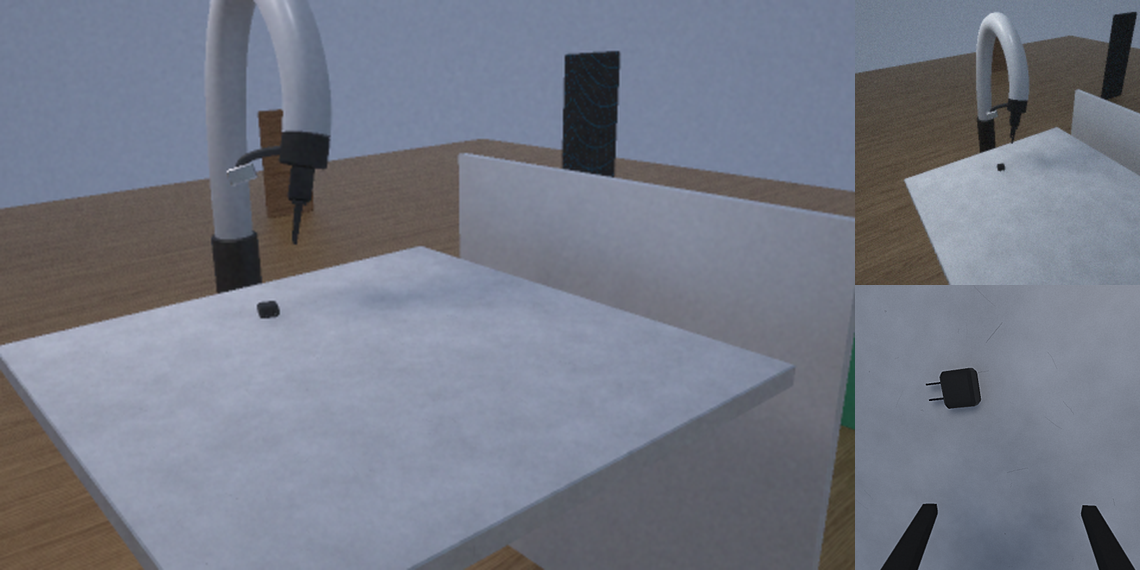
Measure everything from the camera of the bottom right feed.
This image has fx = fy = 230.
point (x=1063, y=556) / the plug at (x=959, y=388) distance - 18 cm
point (x=1044, y=414)–point (x=1035, y=490) distance - 7 cm
farther from lens, the plug at (x=959, y=388) or point (x=1000, y=504) - point (x=1000, y=504)
